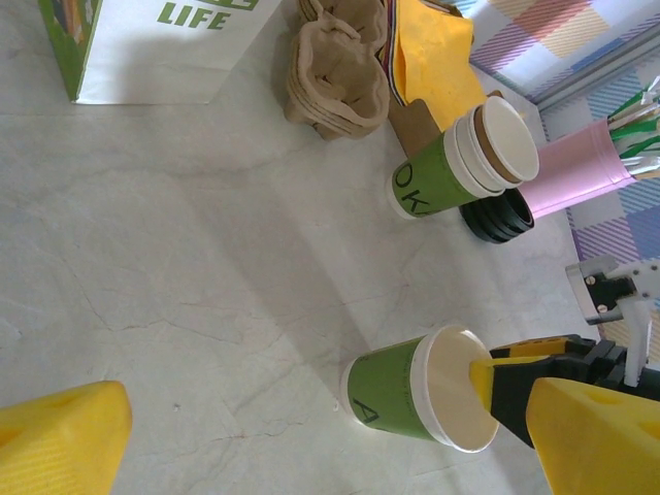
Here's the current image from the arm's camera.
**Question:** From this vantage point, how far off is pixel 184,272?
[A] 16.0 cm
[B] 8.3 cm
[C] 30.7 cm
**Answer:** C

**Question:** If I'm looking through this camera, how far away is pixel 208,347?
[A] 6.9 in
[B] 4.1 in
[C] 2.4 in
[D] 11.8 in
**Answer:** D

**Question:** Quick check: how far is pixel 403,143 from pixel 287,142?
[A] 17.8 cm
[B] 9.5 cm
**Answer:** A

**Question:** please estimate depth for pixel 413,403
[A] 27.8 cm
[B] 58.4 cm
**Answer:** A

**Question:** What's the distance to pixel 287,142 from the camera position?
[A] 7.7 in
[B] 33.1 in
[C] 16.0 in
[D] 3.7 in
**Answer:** C

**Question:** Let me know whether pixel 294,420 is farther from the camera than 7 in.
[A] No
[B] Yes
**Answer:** B

